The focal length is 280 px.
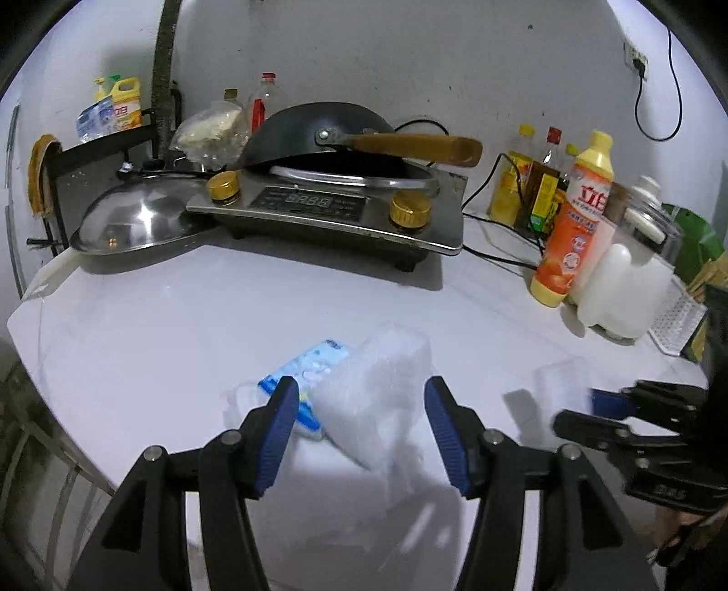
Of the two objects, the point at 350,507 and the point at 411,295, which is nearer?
the point at 350,507

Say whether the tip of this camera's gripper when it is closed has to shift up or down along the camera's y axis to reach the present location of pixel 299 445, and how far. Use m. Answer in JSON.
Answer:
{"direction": "down", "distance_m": 0.046}

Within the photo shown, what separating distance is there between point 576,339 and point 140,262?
1.865 feet

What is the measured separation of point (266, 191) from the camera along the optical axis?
0.29m

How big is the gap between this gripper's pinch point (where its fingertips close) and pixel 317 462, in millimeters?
60

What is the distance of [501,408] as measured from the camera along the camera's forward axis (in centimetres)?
18.6

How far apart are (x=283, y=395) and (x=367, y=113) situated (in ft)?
1.48

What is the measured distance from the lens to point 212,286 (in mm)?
266

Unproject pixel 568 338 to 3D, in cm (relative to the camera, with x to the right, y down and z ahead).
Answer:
(24.4, 3.3, 26.1)

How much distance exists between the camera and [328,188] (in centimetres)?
29.9

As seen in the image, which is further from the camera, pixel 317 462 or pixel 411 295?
pixel 411 295

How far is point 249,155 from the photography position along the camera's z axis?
14.48 inches

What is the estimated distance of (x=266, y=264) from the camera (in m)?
0.31

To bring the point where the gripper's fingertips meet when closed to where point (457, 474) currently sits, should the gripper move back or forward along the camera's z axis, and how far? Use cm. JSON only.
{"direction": "back", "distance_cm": 5.9}

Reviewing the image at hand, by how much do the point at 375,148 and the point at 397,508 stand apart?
30.9cm

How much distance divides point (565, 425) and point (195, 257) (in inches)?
16.00

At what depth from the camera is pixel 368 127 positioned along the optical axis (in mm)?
356

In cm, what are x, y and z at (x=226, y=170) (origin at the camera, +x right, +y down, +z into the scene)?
(-26.1, -27.6, 45.6)

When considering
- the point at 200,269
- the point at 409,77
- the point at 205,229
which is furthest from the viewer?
the point at 409,77

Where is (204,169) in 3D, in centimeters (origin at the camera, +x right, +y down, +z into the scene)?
(-31.0, -28.1, 44.3)

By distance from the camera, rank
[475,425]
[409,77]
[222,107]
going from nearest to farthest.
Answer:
[475,425] → [222,107] → [409,77]

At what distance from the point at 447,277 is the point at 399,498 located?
260 millimetres

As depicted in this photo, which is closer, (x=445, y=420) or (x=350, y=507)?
(x=445, y=420)

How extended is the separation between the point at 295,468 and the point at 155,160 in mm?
477

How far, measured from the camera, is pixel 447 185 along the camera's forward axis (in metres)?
0.39

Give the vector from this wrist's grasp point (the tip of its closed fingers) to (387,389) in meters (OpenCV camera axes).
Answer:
(0.016, 0.010, 0.023)

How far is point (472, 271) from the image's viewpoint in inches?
13.79
